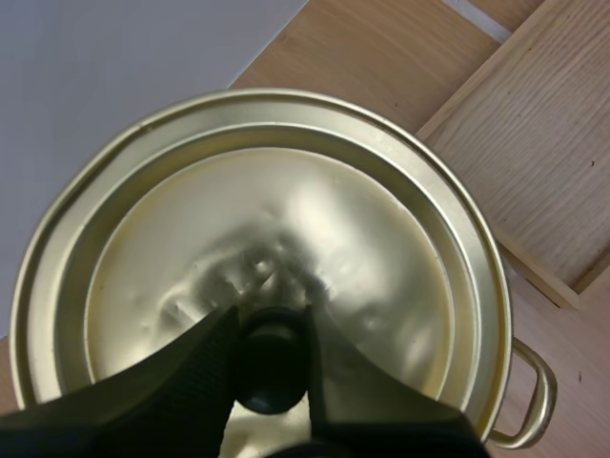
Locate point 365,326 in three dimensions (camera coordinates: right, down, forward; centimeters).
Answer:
(2.1, 3.9, 14.2)

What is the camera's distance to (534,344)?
265 mm

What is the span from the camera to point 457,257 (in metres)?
0.136

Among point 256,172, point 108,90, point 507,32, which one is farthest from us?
point 108,90

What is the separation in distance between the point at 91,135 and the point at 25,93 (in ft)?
0.281

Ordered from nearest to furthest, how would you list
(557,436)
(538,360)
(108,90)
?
(538,360) → (557,436) → (108,90)

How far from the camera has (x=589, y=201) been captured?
26.1cm

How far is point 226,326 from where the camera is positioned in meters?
0.114

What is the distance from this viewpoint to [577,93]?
0.269 metres

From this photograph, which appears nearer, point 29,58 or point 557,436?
point 557,436

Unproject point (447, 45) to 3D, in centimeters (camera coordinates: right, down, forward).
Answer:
(11.0, -14.2, 29.5)

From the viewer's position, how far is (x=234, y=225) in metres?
0.141

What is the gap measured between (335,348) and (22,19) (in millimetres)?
454

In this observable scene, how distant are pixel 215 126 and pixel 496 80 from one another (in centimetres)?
23.8

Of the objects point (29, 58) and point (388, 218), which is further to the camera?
point (29, 58)

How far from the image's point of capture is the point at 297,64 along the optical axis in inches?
12.29

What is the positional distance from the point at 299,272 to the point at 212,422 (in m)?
0.059

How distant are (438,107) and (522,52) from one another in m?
0.071

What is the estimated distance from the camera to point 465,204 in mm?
130

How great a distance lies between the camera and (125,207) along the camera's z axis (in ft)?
0.444

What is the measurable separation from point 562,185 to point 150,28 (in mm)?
369

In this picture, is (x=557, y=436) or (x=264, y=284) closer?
(x=264, y=284)

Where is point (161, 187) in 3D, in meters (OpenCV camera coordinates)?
(-0.055, -0.013, 0.138)
